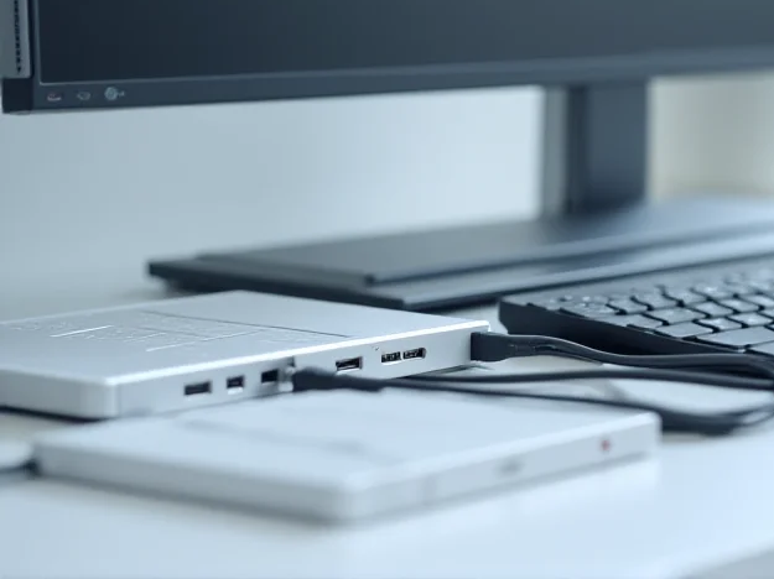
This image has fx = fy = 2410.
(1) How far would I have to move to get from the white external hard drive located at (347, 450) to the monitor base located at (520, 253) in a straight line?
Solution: Approx. 273 mm
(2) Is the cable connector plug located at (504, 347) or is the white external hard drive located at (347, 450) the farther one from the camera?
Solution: The cable connector plug
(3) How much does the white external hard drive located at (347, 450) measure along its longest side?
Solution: Approx. 145 mm
